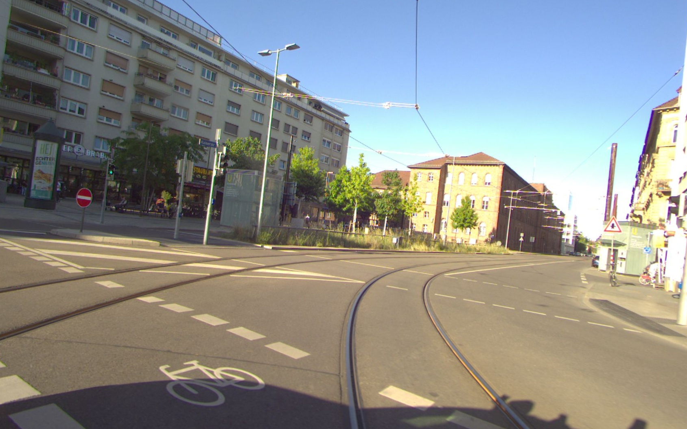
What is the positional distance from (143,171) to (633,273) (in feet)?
135

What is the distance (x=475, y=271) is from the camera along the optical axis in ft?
65.7

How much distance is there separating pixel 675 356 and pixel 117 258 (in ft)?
39.7

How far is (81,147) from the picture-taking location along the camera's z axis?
130 feet

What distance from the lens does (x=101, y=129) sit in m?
41.1

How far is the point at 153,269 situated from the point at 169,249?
4.36 m

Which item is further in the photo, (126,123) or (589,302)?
(126,123)

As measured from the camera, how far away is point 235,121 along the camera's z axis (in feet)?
179

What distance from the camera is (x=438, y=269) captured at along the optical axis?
18.7 meters

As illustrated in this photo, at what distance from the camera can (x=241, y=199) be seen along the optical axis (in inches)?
1193

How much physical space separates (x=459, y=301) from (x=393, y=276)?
4.10 metres

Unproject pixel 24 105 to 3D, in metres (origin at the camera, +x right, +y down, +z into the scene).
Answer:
(-27.33, -8.99, 35.20)

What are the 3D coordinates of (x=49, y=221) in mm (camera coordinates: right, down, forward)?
(-15653, 334, 21751)

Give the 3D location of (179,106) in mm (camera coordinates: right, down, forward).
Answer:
(-19229, -12246, 47814)

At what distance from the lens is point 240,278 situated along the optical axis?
9.41 meters

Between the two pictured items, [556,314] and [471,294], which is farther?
[471,294]

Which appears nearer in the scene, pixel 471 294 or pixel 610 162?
pixel 471 294

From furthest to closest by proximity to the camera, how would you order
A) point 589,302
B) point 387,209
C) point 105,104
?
point 387,209
point 105,104
point 589,302

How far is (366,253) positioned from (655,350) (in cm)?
1676

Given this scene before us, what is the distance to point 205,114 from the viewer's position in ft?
166

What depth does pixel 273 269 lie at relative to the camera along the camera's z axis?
11.9 m

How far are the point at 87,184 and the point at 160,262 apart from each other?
36.6m

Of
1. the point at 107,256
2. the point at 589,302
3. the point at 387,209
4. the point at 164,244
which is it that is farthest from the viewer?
the point at 387,209
